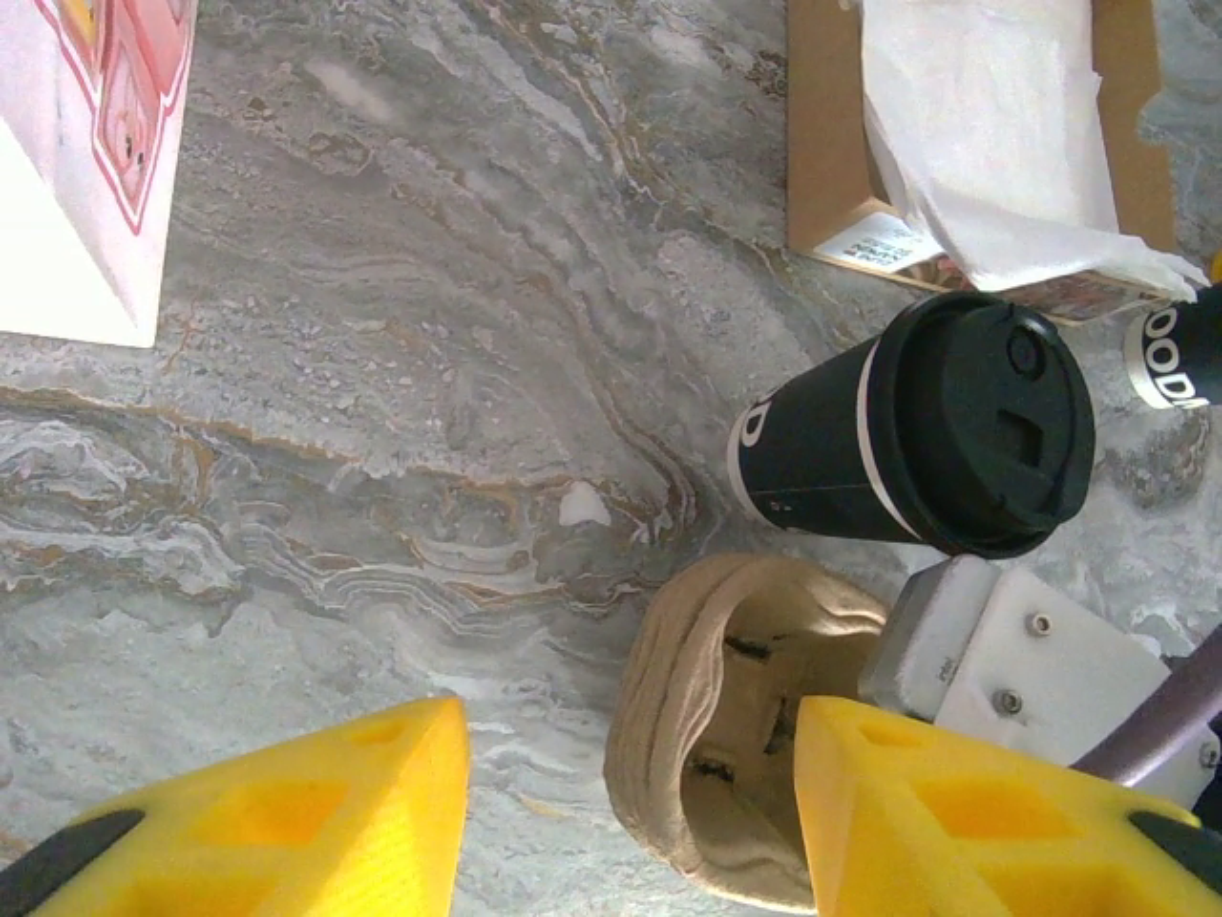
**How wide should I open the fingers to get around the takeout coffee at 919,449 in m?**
Around 0.110 m.

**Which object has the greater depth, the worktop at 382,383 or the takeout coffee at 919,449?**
The worktop.

